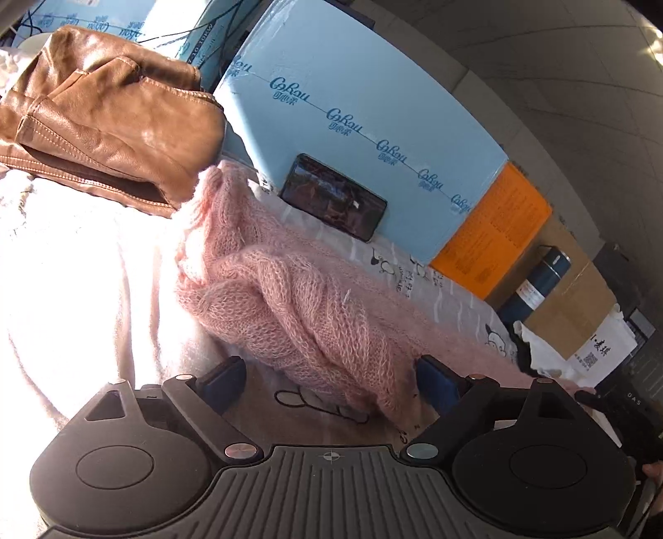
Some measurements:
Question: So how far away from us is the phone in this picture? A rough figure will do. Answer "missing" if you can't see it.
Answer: 42 centimetres.

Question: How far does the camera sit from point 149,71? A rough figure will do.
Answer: 23 centimetres.

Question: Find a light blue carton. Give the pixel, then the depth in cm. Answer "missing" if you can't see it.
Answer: 356,104, 36 centimetres

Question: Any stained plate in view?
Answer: No.

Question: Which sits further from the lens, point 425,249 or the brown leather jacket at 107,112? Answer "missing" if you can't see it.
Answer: Point 425,249.

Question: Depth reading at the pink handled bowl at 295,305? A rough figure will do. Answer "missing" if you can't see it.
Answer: missing

